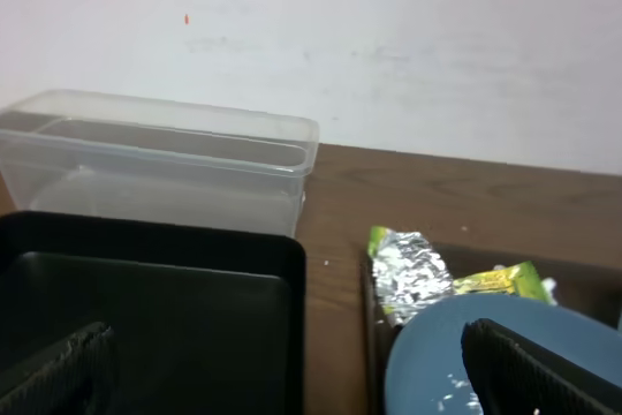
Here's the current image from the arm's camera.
Operator: On which side, left or right, of the fingers is the large dark blue round dish at (x=427, y=385)?
A. right B. left
Robot: A.
Operator: Which direction, up or down in its own view, must the hand go to point right at the large dark blue round dish at (x=427, y=385)?
A. down B. up
Robot: A.
Operator: Estimate how far from the lens the large dark blue round dish at (x=427, y=385) is.
A. 10.1 inches B. 15.8 inches
Robot: A.
